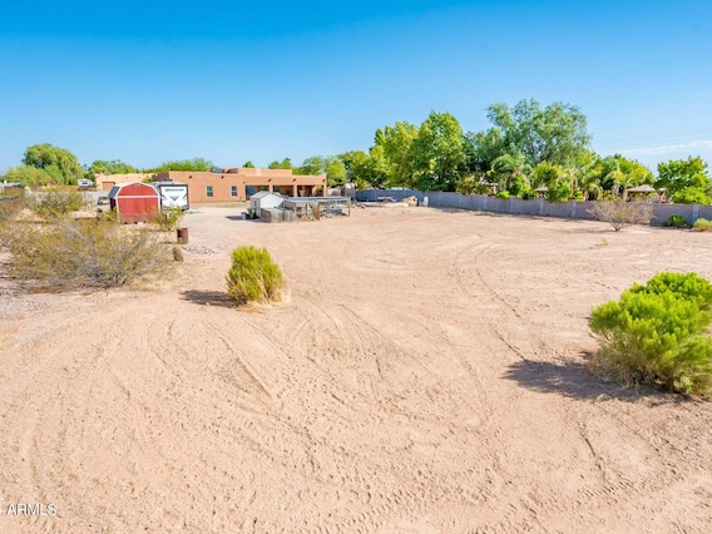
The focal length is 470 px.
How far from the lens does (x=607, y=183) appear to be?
42.0 meters

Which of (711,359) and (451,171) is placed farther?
(451,171)

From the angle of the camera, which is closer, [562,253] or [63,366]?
[63,366]

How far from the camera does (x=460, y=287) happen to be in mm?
13259

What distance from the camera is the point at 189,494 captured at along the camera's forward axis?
4.44 m

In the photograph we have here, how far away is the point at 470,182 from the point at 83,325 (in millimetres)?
43810

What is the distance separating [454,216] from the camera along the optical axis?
39068 millimetres

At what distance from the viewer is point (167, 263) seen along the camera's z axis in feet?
46.1

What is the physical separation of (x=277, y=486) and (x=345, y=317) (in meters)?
5.72

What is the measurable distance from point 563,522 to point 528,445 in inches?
47.7

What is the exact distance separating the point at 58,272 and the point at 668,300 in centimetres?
1291

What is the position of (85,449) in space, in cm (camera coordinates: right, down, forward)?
(-290, 196, 516)

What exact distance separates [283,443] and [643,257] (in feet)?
57.1

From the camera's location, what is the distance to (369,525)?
13.3 feet

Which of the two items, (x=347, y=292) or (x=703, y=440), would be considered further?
(x=347, y=292)

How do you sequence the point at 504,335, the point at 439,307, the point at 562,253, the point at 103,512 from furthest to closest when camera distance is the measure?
the point at 562,253
the point at 439,307
the point at 504,335
the point at 103,512

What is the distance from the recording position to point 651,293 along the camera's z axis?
24.3 ft

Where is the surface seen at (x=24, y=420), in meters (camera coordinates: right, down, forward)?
(-3.94, 1.83, 5.72)

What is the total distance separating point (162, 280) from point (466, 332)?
876cm

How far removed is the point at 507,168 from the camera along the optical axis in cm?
4542

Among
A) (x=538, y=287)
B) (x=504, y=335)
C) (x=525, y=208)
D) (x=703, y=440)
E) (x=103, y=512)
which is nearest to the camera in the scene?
(x=103, y=512)

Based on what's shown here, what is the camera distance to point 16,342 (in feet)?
26.6

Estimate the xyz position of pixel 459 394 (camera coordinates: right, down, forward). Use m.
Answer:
(1.44, 1.76, 6.50)
